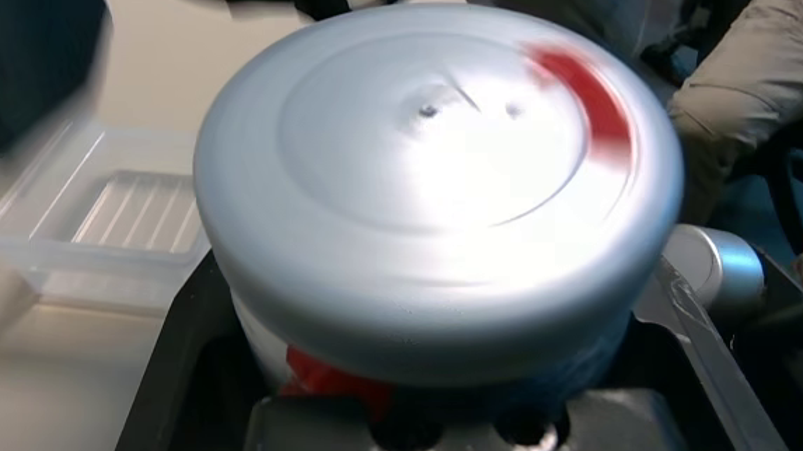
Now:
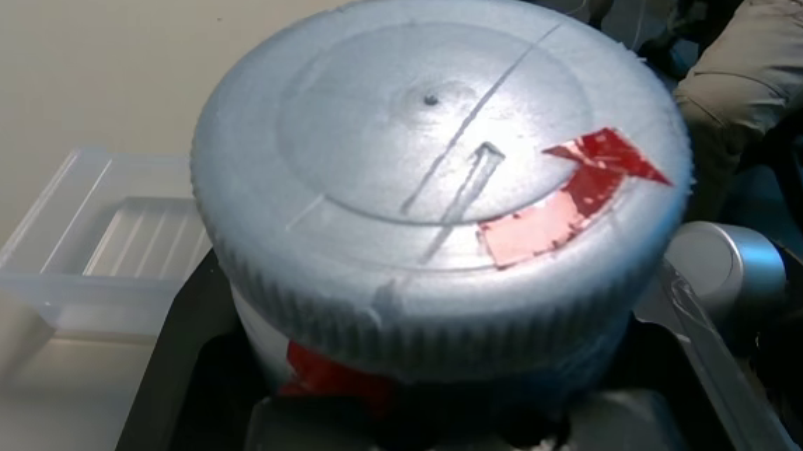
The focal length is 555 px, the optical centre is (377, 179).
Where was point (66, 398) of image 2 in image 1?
[49, 363]
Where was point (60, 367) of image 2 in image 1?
[44, 332]
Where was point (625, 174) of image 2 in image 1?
moved
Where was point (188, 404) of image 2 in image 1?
on the gripper
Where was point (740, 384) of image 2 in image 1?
on the gripper
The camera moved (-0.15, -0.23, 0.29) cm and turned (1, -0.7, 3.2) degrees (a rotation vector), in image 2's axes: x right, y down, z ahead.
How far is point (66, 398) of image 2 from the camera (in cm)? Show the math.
In image 1: (49, 363)
Lens distortion: small
With the camera's turn undone = (49, 363) rotated by (-1, 0.7, -3.2) degrees = (67, 390)
Disparity in y = 390 - 398 = -8 px, too small to triangulate
Depth: about 22.7 cm
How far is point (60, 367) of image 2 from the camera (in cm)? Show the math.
In image 1: (44, 332)
Lens distortion: small
With the camera's turn undone = (44, 332) rotated by (-1, 0.7, -3.2) degrees = (61, 360)
Disparity in y = 360 - 367 = -7 px, too small to triangulate
Depth: about 23.6 cm
